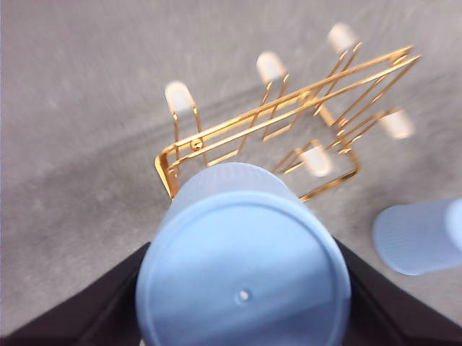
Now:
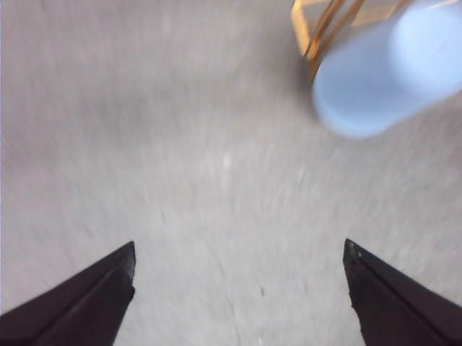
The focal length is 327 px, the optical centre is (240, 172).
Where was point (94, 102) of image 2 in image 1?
out of view
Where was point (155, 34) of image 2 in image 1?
[30, 223]
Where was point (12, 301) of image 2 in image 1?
out of view
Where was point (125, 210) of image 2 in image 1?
out of view
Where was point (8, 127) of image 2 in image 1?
out of view
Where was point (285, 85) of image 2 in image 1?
hidden
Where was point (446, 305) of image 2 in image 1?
on the gripper
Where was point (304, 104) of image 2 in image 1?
hidden
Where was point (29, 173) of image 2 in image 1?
out of view
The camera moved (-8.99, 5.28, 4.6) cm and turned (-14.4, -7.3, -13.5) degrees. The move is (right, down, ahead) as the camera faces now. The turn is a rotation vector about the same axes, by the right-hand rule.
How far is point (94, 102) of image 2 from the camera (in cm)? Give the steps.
In image 1: out of view, so can't triangulate
Depth by eye: about 32.3 cm
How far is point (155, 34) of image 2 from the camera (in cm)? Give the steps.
In image 1: (30, 223)
Lens distortion: small
Corrected for the turn = (30, 223) rotated by (14.4, 7.3, 13.5) degrees = (86, 97)
Disparity in x = 86 - 155 = -69 px
Pixels from centre = 86 - 240 = -154 px
Depth = (focal length * move right - pixels from centre * move ahead) / disparity = (327 * (-8.99) - (-154) * 4.6) / (-69) = (-2939.73 - (-708.4)) / (-69) = -2231.33 / (-69) = 32.3 cm
